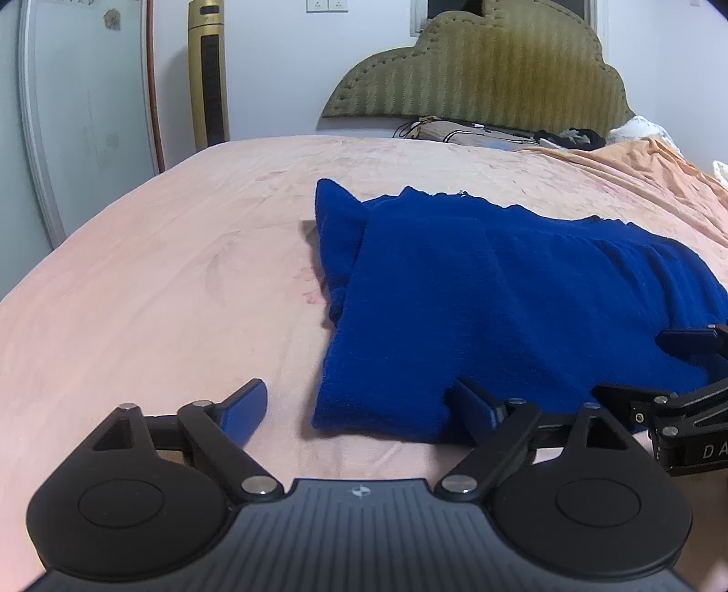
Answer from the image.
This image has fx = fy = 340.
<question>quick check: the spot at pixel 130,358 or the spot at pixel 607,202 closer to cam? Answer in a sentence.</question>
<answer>The nearer to the camera, of the spot at pixel 130,358 and the spot at pixel 607,202, is the spot at pixel 130,358.</answer>
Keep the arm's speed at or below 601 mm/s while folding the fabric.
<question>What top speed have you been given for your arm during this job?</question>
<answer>My arm's top speed for this job is 601 mm/s.</answer>
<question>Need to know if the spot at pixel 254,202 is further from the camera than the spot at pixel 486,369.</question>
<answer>yes</answer>
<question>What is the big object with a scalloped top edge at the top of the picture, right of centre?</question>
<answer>A padded headboard.</answer>
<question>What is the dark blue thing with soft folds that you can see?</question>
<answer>It is a piece of folded blue cloth, perhaps a towel or a garment.</answer>
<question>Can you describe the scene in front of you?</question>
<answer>I'm looking over a bed covered with a pale pink sheet, with a folded dark blue cloth lying on it near my gripper. A scalloped, greenish-gold headboard stands at the far end, with a bag and some other fabric items in front of it. Behind are pale walls, a tall gold and black unit and a frosted panel on the left.</answer>
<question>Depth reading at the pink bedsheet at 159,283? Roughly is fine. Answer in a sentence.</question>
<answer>The camera is separated from the pink bedsheet at 159,283 by 21 centimeters.</answer>
